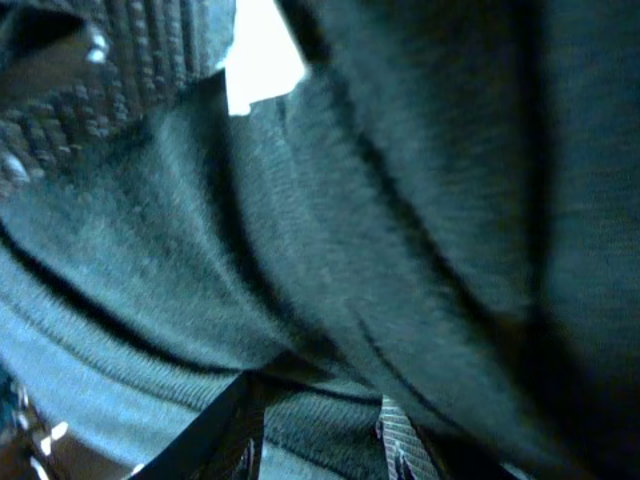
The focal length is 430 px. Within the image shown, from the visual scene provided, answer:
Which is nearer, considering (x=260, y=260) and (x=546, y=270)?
(x=546, y=270)

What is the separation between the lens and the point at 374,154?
0.07m

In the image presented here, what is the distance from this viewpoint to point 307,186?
7.3 cm

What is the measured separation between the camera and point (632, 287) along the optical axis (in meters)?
0.06

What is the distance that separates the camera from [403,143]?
0.06 m

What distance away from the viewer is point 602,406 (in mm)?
67

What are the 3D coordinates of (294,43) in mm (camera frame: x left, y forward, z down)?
(4, 65, -30)

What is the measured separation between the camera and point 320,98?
2.63 inches

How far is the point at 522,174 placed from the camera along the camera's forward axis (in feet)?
0.20

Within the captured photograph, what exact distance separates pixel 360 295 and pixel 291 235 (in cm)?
1.7

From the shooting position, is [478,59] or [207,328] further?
[207,328]

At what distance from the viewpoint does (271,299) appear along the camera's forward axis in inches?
3.35

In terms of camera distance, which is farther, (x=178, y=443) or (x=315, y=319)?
(x=315, y=319)

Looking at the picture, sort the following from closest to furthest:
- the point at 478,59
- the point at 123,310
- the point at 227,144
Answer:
the point at 478,59, the point at 227,144, the point at 123,310

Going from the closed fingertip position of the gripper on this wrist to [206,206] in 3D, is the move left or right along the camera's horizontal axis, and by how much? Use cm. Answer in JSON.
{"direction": "left", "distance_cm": 2.2}

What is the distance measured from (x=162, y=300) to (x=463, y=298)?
6.3 centimetres

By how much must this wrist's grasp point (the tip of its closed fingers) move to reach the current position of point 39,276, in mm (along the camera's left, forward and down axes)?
(73, 17, -25)

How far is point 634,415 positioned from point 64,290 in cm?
12.2

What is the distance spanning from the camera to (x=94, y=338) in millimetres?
110

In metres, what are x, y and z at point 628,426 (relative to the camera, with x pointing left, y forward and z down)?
(-0.048, 0.067, 0.029)

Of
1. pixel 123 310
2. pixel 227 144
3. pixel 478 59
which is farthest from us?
pixel 123 310

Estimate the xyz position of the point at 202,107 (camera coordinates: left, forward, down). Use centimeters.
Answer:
(2.1, 7.8, -2.4)

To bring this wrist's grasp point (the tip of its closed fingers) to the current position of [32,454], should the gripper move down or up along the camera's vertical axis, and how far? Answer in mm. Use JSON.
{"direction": "down", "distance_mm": 131}

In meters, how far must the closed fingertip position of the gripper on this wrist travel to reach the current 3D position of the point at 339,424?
0.008

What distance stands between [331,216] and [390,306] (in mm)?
18

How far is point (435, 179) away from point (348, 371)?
0.04 m
